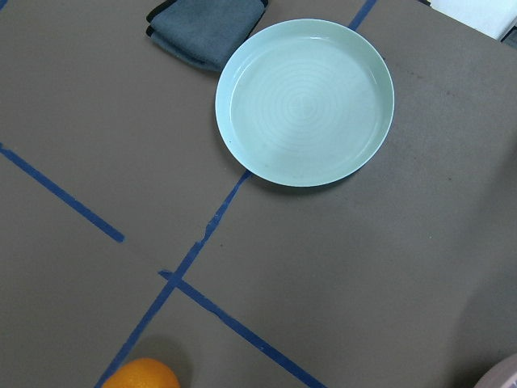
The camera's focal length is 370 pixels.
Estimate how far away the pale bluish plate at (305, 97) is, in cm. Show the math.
Physical span ≈ 18.8 cm
Edge pixels: (216, 103), (393, 103)
Apparent span = 393 - 216 = 177 px
Distance = focal length · physical span / apparent span = 370 · 18.8 / 177 = 39.3 cm
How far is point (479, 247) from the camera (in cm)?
36.2
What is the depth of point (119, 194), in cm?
41.6
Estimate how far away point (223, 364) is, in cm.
37.0
